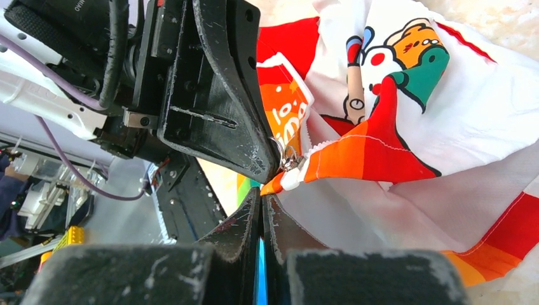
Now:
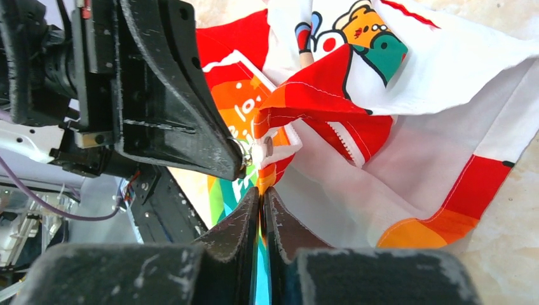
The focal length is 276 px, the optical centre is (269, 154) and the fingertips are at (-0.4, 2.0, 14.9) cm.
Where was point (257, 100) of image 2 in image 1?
[294, 105]
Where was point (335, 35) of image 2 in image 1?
[385, 51]
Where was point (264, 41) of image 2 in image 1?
[311, 48]
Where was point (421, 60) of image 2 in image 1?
[470, 83]
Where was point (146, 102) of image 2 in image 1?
[196, 94]
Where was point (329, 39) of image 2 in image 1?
[378, 54]
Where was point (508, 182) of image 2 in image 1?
out of view
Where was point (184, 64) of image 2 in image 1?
[240, 60]
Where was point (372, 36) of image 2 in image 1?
[422, 50]
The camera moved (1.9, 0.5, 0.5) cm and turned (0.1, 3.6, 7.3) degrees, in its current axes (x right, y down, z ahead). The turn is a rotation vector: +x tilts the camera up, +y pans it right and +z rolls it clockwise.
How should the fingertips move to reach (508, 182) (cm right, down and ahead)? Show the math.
Same point in image 1: out of view, so can't triangulate
Depth by eye ≈ 17.1 cm
Right of the camera ≈ 15.0 cm
Down from the camera ≈ 1.8 cm
From the fingertips = (right, down, depth) − fingertips = (15.0, 1.8, 17.1) − (-0.4, 2.0, 14.9) = (15.4, -0.2, 2.2) cm
If I closed now, would that point be between the fingertips? no
